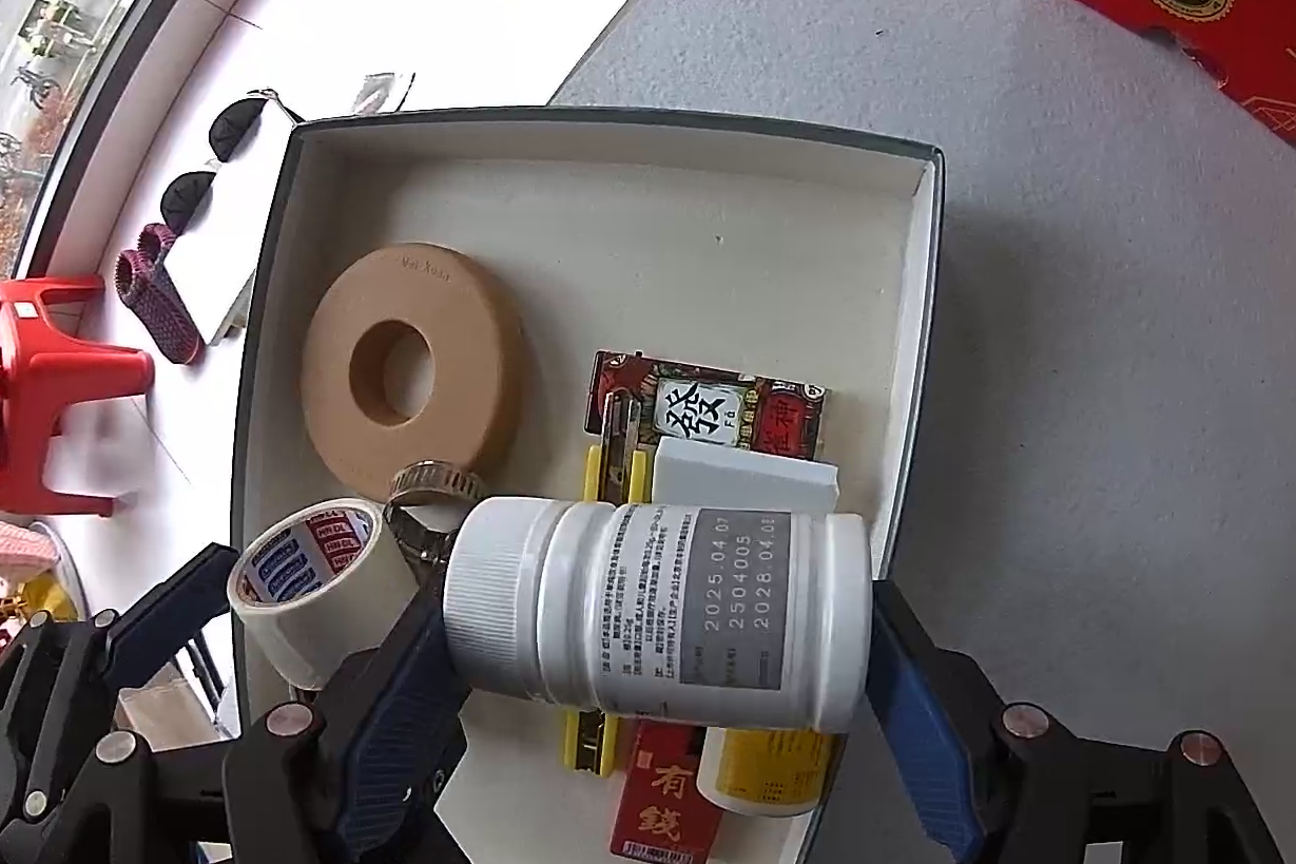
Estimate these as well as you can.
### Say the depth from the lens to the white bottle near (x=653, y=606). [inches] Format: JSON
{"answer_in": 3.9}

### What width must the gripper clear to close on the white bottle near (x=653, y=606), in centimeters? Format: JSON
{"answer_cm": 3.7}

